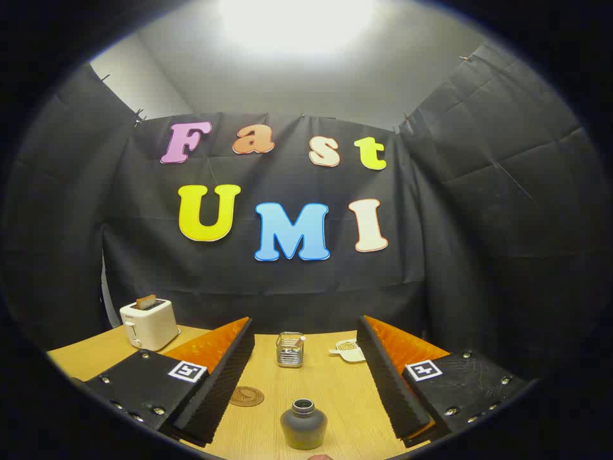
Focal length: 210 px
Prompt: When you look at this picture and think about how far things are from the camera, which would you say is nearer, the spot at x=433, y=343 or the cup at x=290, y=350? Reply in plain English.
Response: Looking at the spot at x=433, y=343 and the cup at x=290, y=350, the camera sits closer to the cup at x=290, y=350.

Prompt: Quick one: depth of the spot at x=198, y=228? Reply in plain English.
Response: From the lens, the spot at x=198, y=228 is about 0.900 m away.

Prompt: From where this photo was taken, how far away is the spot at x=456, y=229? Reply in plain English.
Response: From the viewpoint of this photo, the spot at x=456, y=229 is 0.681 m away.

Prompt: What's nearer the camera in this picture, the spot at x=407, y=342 or the spot at x=212, y=157? Reply in plain English.
Response: Between the spot at x=407, y=342 and the spot at x=212, y=157, the one that comes first in depth is the spot at x=407, y=342.

Prompt: the spot at x=288, y=191 further than 2 m from cam
Yes or no?
Response: No

Prompt: what depth is the spot at x=266, y=328 at
Reply in plain English.
Response: Along the camera's viewing axis, the spot at x=266, y=328 is 0.802 m out.

